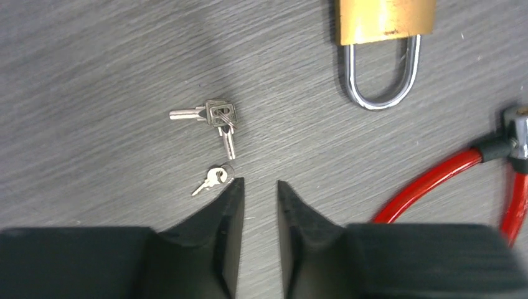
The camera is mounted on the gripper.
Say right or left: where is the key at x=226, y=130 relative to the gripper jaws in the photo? Left.
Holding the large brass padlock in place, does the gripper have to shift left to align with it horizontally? No.
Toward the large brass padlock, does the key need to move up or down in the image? Up.
